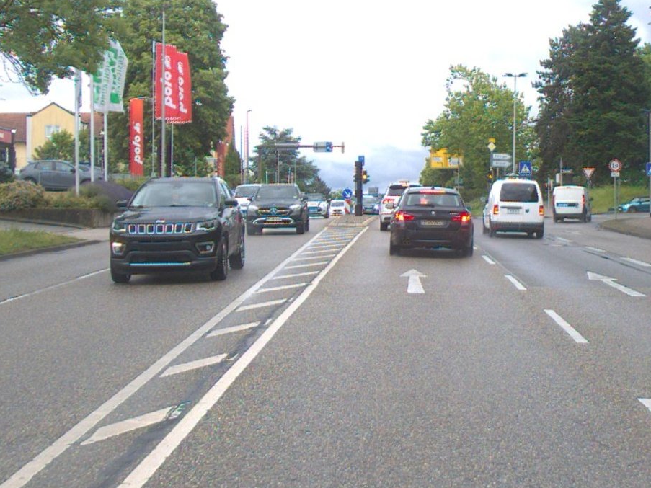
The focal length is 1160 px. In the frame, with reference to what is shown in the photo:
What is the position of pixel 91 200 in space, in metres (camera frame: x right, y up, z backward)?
(-9.27, 1.70, -47.32)

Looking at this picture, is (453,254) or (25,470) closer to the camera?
(25,470)

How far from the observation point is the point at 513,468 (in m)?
6.39

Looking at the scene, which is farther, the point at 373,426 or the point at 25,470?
the point at 373,426

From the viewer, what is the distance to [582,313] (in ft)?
46.3

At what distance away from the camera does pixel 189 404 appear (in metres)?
8.22

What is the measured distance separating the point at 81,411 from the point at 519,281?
1182 centimetres

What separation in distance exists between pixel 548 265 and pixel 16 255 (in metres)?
12.5

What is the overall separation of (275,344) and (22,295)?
7.59 meters

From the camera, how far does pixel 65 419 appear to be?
7.82 m

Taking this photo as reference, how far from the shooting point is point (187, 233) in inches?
748

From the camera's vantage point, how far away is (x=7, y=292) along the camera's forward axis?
18.4m

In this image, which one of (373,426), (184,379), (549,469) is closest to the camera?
(549,469)

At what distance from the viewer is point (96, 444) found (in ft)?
23.2

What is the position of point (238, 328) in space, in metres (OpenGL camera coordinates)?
(-0.92, -0.85, -12.62)

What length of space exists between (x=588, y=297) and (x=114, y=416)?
9815 millimetres

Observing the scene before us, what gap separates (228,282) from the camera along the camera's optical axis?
1885cm

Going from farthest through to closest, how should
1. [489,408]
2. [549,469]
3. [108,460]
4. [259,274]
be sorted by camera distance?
[259,274] → [489,408] → [108,460] → [549,469]

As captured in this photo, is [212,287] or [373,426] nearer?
[373,426]

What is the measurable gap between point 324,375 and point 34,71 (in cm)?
2262

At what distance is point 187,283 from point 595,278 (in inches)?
271

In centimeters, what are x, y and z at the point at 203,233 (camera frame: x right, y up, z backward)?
(-194, 17, -1905)

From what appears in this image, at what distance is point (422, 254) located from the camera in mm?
26451
